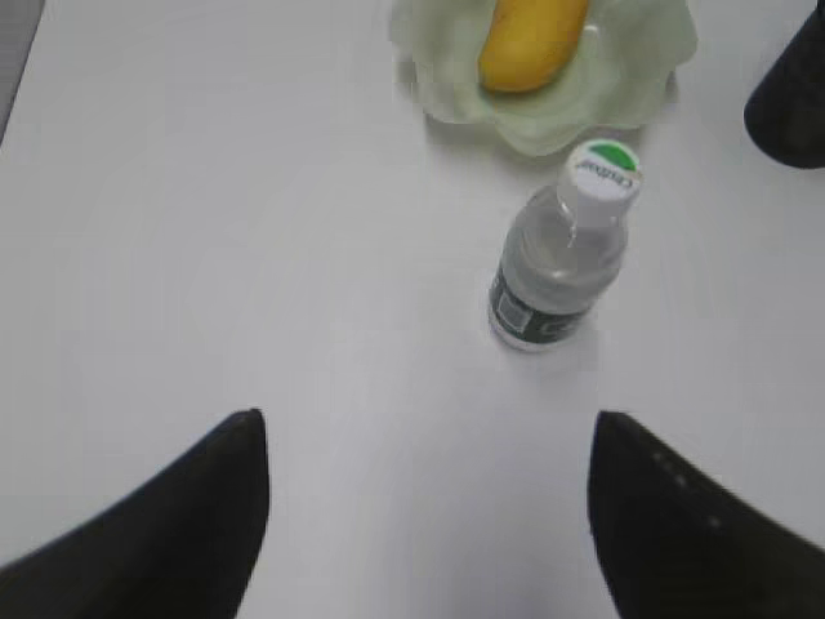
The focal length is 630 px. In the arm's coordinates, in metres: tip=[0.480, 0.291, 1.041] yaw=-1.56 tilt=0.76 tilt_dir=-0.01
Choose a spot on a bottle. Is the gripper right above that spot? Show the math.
Bottle: at (565, 244)
Where the gripper would land: (410, 524)
Offset right in the image ≈ 0.069 m
Offset up in the image ≈ 0.117 m
Image right, in the arm's axes = (cos(yaw), sin(yaw)) = (cos(-1.56), sin(-1.56)) = (0.011, -1.000)
Image up, in the arm's axes = (-sin(yaw), cos(yaw)) = (1.000, 0.011)
Move = offset right × image right + offset up × image up = 0.069 × (0.011, -1.000) + 0.117 × (1.000, 0.011) = (0.118, -0.068) m
New position = tip + move = (0.480, 0.291) + (0.118, -0.068) = (0.598, 0.223) m
Distance to move = √(0.118² + (-0.068)²) = 0.136 m
Lined up (within 0.02 m)? 0.136 ≥ 0.02, so no
